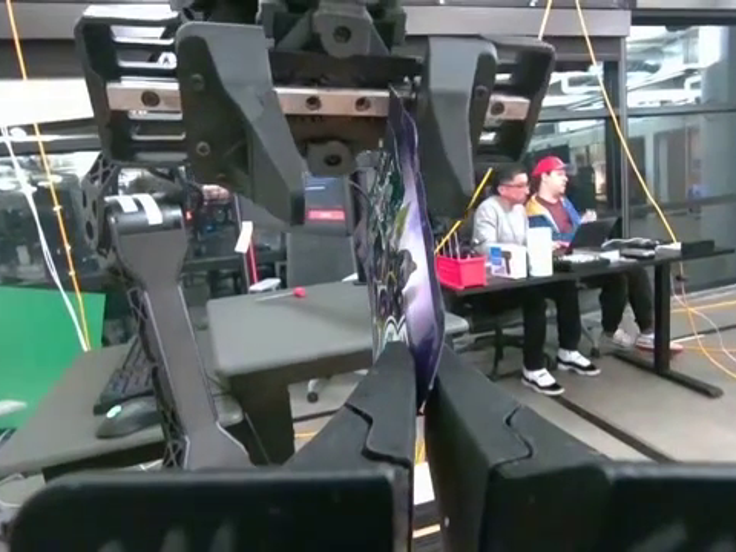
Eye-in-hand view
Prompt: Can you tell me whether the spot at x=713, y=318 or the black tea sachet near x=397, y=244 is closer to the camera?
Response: the black tea sachet near x=397, y=244

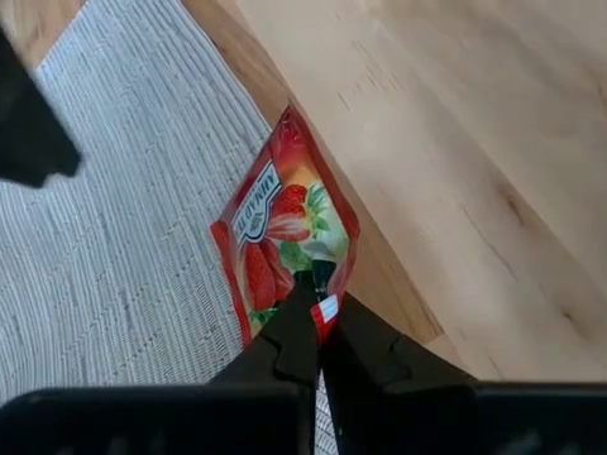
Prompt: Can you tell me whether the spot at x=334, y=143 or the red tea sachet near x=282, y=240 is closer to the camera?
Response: the red tea sachet near x=282, y=240

